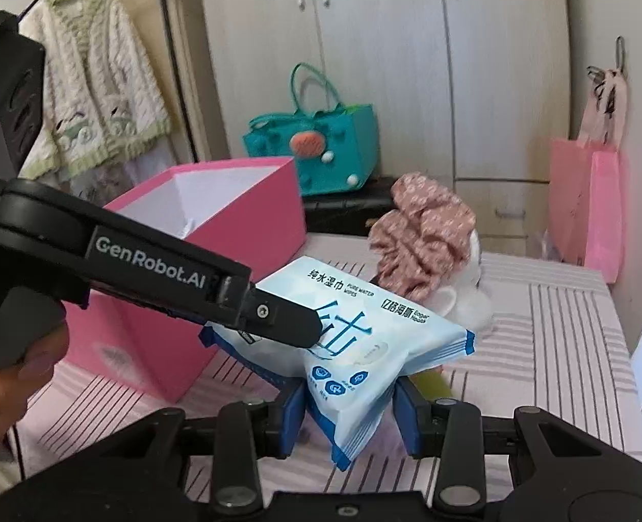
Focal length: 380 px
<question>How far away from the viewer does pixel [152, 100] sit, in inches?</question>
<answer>Approx. 45.2 in.</answer>
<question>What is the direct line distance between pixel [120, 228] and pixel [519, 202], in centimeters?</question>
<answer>Approx. 116.4 cm.</answer>
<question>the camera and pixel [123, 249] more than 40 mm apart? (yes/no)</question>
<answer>Yes.</answer>
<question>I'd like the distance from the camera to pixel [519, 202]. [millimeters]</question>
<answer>Approx. 1038 mm.</answer>
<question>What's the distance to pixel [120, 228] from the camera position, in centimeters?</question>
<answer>Approx. 9.1 cm.</answer>
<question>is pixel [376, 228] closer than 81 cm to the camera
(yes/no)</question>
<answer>Yes.</answer>
